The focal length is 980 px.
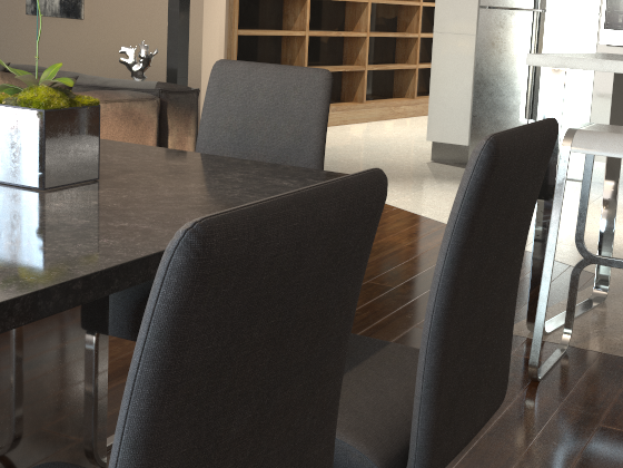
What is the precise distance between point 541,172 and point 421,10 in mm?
8479

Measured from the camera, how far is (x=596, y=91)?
6535mm

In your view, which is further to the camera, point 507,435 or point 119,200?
point 507,435

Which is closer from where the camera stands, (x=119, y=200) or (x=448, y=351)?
(x=448, y=351)

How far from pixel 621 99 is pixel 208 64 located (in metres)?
4.42

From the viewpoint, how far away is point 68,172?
190 centimetres

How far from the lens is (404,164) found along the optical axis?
7.05 meters

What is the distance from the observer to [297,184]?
203cm

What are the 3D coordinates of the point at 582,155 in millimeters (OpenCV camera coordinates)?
(1889, -543, 6682)

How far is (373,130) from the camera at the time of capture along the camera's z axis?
28.8 feet

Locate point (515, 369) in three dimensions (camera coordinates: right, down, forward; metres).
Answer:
(0.66, 0.44, 3.17)

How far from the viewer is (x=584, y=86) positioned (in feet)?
21.6

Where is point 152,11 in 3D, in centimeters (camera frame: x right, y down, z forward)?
(-126, -177, 781)

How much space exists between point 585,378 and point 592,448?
0.52 m

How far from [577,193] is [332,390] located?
214 inches

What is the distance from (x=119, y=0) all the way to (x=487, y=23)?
10.1ft

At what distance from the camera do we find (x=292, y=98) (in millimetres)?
2526

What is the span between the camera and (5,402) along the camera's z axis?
191cm

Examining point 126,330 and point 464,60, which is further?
point 464,60

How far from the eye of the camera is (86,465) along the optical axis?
7.03 ft

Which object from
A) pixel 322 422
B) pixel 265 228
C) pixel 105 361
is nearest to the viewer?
pixel 265 228

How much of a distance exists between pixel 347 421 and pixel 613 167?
2597mm

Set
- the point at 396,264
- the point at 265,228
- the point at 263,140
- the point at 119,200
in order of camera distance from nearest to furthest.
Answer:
1. the point at 265,228
2. the point at 119,200
3. the point at 263,140
4. the point at 396,264
